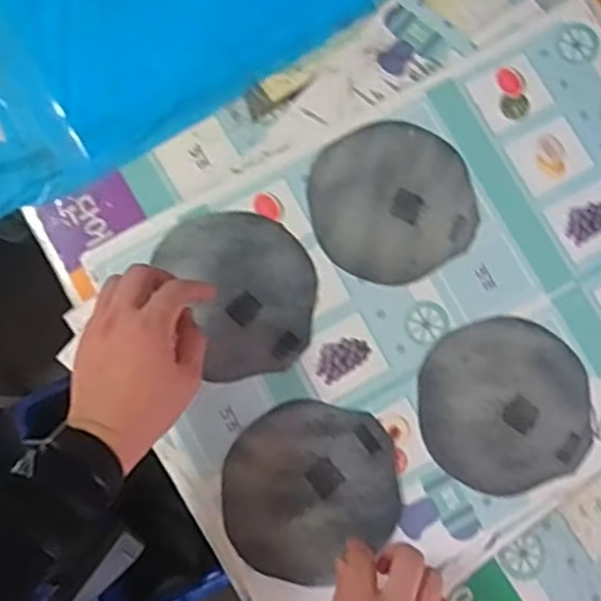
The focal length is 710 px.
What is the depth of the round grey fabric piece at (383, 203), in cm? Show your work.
Edges: (307, 203), (478, 203)
Real span ≈ 15.6 cm
Span in pixels = 478 − 307 = 171 px
Depth = focal length × real span / span in pixels = 710 × 15.6 / 171 = 64.8 cm
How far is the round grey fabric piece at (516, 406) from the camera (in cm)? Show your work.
Edges: (505, 316), (505, 497)
Real span ≈ 15.8 cm
Span in pixels = 497 − 316 = 181 px
Depth = focal length × real span / span in pixels = 710 × 15.8 / 181 = 62.0 cm
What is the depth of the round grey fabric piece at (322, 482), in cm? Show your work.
Edges: (311, 399), (311, 587)
Real span ≈ 16.3 cm
Span in pixels = 587 − 399 = 188 px
Depth = focal length × real span / span in pixels = 710 × 16.3 / 188 = 61.6 cm
